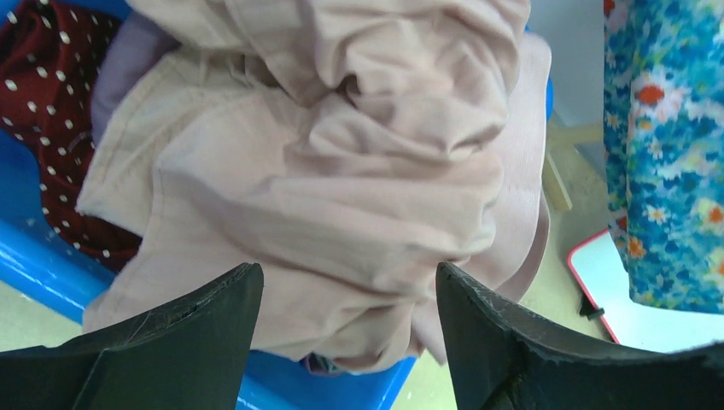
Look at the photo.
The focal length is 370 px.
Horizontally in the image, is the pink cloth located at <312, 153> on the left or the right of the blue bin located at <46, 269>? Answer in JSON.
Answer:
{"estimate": "right"}
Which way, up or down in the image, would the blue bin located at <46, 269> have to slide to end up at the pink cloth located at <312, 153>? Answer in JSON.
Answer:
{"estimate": "up"}
